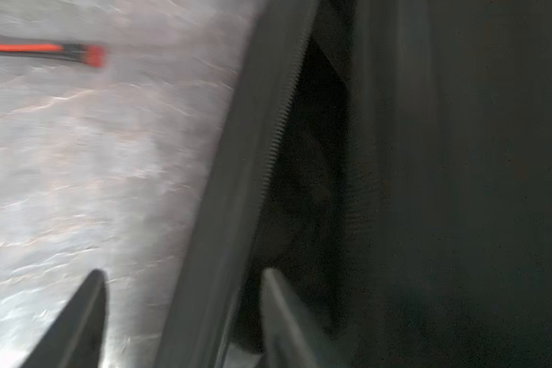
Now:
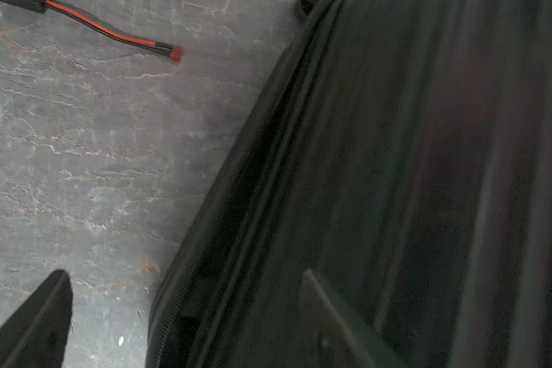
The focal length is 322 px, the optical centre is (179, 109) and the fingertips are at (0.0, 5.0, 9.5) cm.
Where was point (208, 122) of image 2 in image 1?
[162, 149]
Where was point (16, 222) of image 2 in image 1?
out of view
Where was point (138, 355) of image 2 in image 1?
out of view
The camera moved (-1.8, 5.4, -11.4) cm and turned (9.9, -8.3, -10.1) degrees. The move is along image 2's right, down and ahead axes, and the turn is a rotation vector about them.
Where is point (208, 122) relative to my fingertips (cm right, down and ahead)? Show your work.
Match in image 1: (162, 149)
Lens distortion: small
Corrected for the turn = (162, 149) rotated by (-9.9, 8.3, 10.1) degrees = (197, 208)
Disparity in y = 208 - 122 = 86 px
Pixels from centre = 208 - 109 = 99 px
Depth = (focal length × move down - pixels from centre × move ahead) / disparity = (322 × 5.4 - 99 × (-11.4)) / 86 = (1738.8 - (-1128.6)) / 86 = 2867.4 / 86 = 33.3 cm
Right of the camera = (x - centre x) × depth / focal length = (208 - 179) × 33.3 / 322 = 3.0 cm
Down from the camera = (y - centre y) × depth / focal length = (122 - 109) × 33.3 / 322 = 1.3 cm
Offset = (right, down, depth) - fingertips = (3.0, 1.3, 33.3) - (0.0, 5.0, 9.5) = (3.0, -3.7, 23.8) cm
Would the fingertips close on that exact spot? no
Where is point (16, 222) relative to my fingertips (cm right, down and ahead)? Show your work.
Match in image 1: out of view, so can't triangulate
Estimated depth ≈ 28.5 cm
Right of the camera ≈ -14.5 cm
Down from the camera ≈ 9.5 cm
Offset = (right, down, depth) - fingertips = (-14.5, 9.5, 28.5) - (0.0, 5.0, 9.5) = (-14.5, 4.5, 19.0) cm
Would the fingertips close on that exact spot? no
